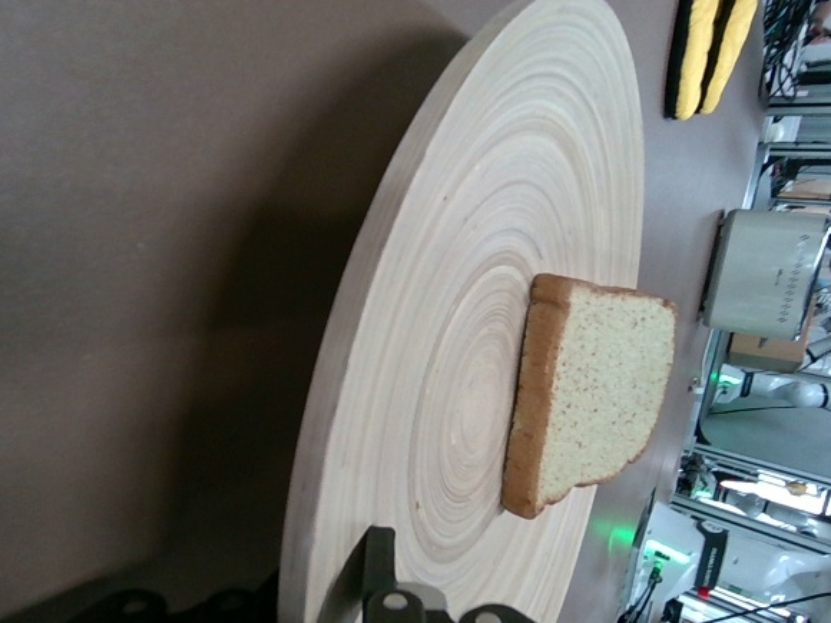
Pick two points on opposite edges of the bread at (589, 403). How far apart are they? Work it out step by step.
Actual size ≈ 9.8 cm
Endpoints: (576, 486), (608, 286)
Size in pixels = √((608 − 576)² + (486 − 286)²) = 203 px
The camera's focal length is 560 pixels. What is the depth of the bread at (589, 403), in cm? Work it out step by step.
Depth = focal length × actual size ÷ size in pixels = 560 × 9.8 ÷ 203 = 27.0 cm
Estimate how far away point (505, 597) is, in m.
0.265
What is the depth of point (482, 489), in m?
0.237
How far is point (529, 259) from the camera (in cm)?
22.1
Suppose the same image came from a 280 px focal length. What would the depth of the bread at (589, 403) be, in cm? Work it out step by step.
Depth = focal length × actual size ÷ size in pixels = 280 × 9.8 ÷ 203 = 13.5 cm
